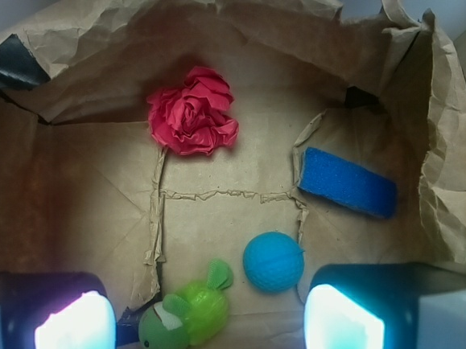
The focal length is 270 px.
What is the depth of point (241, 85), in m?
0.202
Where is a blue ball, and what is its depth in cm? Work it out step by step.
Position in the image: (274, 260)
Edges: (273, 231), (273, 293)
Span in the image = 293 − 231 = 62 px
Actual span ≈ 3.9 cm
Distance = focal length × actual span ÷ span in the image = 270 × 3.9 ÷ 62 = 17.0 cm
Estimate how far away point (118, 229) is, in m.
0.203
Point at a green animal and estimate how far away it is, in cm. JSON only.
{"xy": [184, 319], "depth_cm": 16.0}
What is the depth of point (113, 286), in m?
0.197
